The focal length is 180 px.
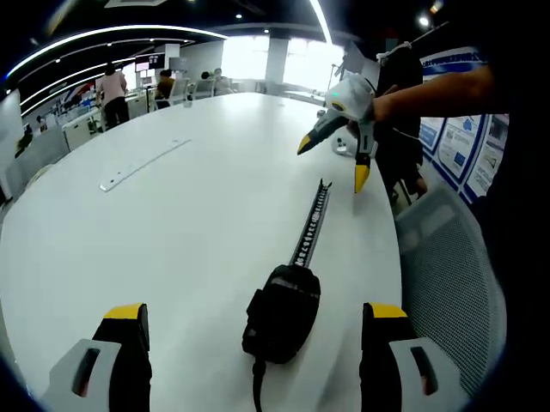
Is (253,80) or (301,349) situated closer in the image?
(301,349)

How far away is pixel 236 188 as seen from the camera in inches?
12.88

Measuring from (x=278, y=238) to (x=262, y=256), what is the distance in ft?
0.130

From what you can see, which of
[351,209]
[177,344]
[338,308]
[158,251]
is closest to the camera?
[177,344]

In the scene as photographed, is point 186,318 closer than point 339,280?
Yes

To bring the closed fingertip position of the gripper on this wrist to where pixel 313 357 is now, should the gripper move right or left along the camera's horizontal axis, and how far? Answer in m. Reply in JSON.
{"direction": "right", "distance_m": 0.047}

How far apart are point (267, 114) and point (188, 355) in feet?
3.145

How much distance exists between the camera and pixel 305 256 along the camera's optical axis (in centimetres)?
22.8

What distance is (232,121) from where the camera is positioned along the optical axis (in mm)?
656

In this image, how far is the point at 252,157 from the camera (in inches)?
16.83

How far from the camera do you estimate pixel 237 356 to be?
5.55 inches

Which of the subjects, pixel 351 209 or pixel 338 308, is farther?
pixel 351 209

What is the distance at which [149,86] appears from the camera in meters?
2.268

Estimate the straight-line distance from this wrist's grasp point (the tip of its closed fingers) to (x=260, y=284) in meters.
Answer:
0.090

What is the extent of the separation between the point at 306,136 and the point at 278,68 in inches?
209.33

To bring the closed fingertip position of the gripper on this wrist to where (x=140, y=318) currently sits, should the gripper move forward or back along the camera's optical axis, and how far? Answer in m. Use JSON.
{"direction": "back", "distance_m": 0.047}

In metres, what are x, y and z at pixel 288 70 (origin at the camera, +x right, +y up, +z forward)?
(0.670, 4.082, 3.820)

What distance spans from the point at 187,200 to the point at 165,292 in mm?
162

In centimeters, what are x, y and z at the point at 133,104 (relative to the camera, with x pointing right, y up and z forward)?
(-221.5, 194.0, 206.0)

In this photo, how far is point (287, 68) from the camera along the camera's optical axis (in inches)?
148.88

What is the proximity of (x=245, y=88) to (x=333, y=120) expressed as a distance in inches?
216.43

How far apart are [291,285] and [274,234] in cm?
14.2

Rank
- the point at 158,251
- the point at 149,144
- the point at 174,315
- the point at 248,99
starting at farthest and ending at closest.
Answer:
the point at 248,99 > the point at 149,144 > the point at 158,251 > the point at 174,315

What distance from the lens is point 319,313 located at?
0.183 meters

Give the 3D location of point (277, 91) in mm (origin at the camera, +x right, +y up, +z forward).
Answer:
(367, 3576, 4257)

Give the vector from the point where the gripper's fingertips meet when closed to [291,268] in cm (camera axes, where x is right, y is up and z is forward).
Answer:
(1.8, 2.0, 2.2)

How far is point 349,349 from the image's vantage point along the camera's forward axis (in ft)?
0.492
